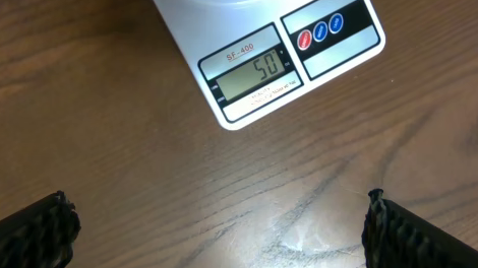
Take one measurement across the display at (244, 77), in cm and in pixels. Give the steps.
Real size: about 5.2 cm
Endpoints: (220, 90), (279, 60)
Size in the image = sqrt((279 - 220)^2 + (90 - 60)^2) = 66 px
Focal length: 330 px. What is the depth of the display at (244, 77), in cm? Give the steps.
Depth = focal length * real size / size in the image = 330 * 5.2 / 66 = 26.0 cm
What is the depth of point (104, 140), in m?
0.268
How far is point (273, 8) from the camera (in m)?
0.255
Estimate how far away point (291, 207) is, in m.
0.273
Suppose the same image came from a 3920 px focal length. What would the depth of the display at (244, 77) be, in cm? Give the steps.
Depth = focal length * real size / size in the image = 3920 * 5.2 / 66 = 308.8 cm
